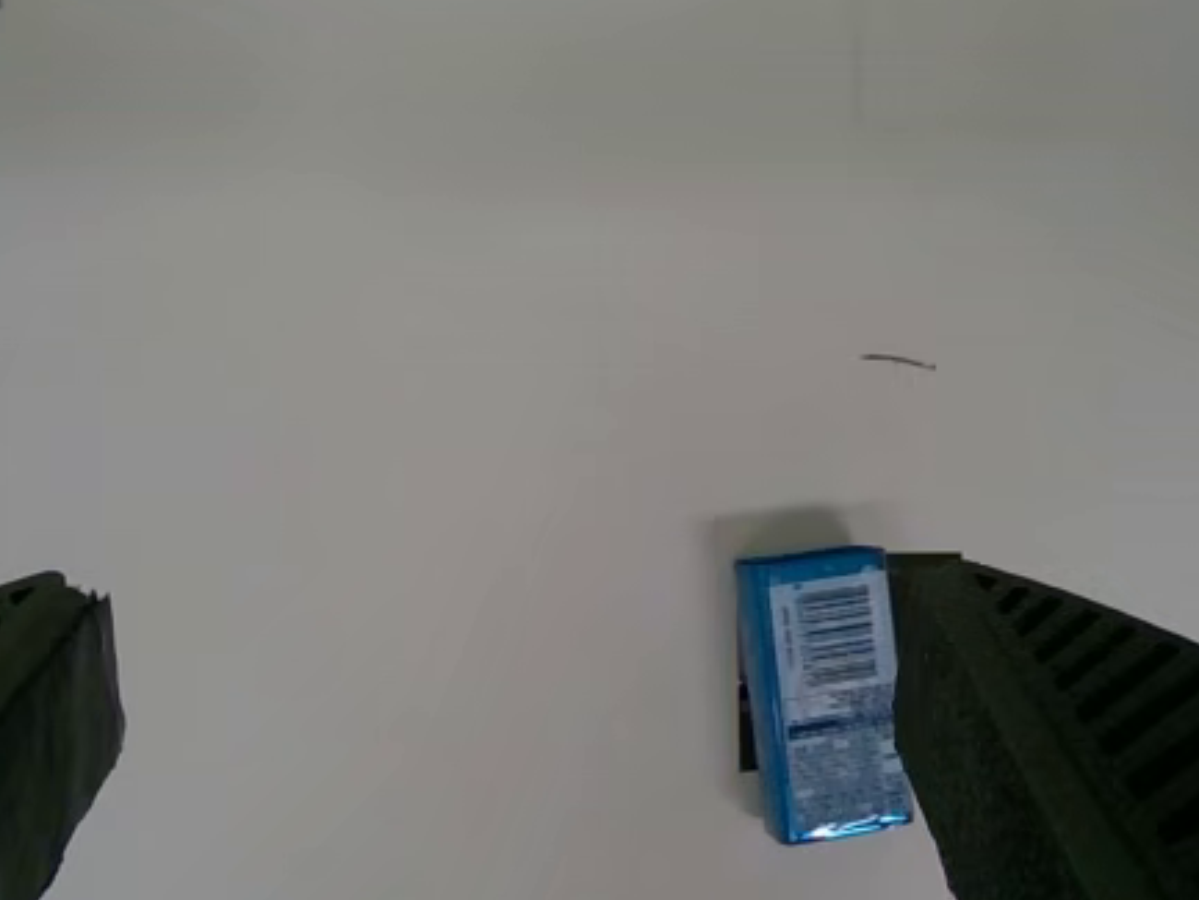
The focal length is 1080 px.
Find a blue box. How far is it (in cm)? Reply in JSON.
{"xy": [812, 610], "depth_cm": 29.1}
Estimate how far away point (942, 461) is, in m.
0.320
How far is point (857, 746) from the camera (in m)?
0.293
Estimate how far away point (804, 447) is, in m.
0.311
